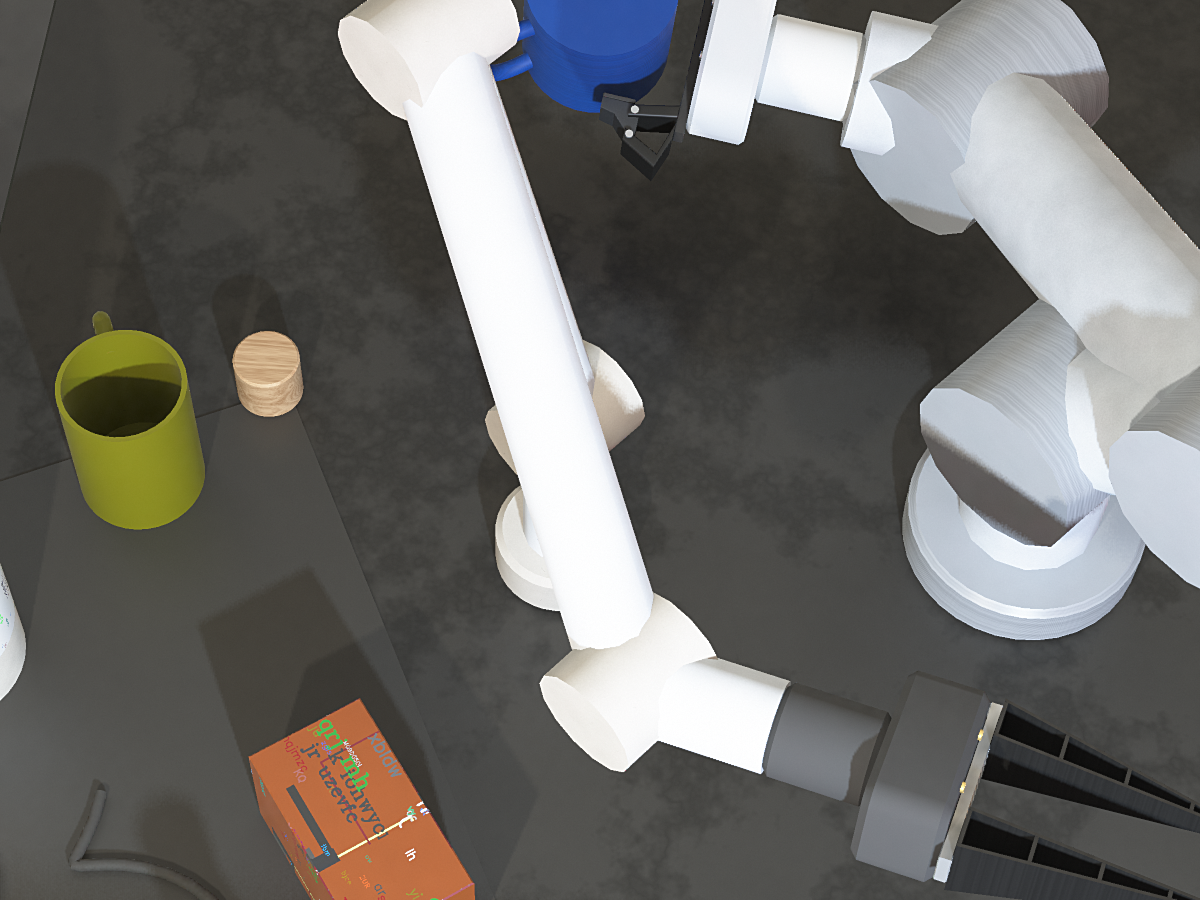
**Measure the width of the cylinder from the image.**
0.04 m

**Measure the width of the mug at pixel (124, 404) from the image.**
0.07 m

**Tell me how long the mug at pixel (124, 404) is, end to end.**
0.13 m

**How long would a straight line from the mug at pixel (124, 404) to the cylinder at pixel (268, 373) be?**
0.09 m

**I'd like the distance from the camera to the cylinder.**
1.58 m

